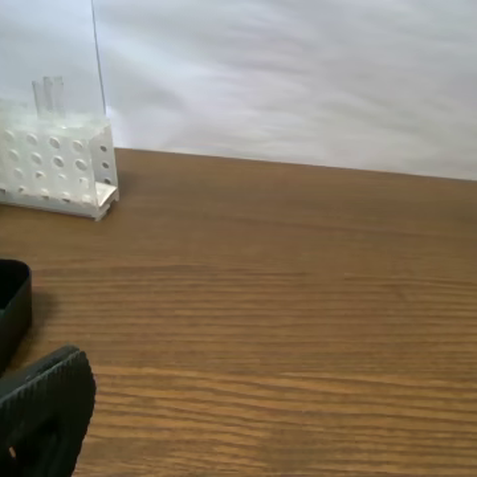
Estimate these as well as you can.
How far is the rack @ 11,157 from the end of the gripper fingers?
Around 437 mm.
